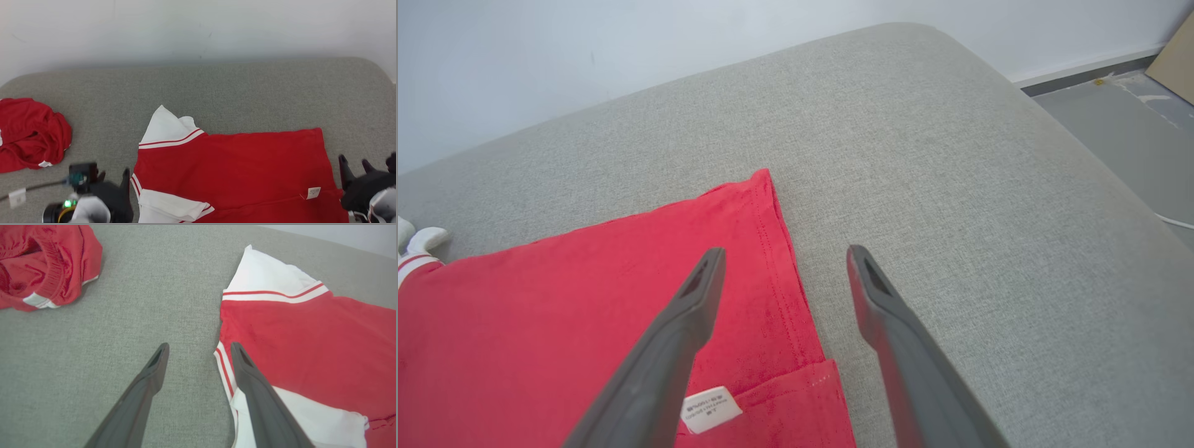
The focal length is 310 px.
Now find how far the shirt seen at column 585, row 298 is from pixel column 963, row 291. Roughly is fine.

26 centimetres

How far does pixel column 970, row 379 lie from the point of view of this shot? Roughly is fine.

18 centimetres

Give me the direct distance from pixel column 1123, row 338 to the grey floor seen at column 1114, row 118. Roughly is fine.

85 centimetres

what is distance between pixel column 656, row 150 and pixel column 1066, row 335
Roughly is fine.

35 centimetres

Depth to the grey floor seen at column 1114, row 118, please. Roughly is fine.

70 centimetres

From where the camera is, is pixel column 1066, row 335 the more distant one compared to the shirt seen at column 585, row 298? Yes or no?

no

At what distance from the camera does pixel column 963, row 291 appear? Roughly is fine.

20 centimetres

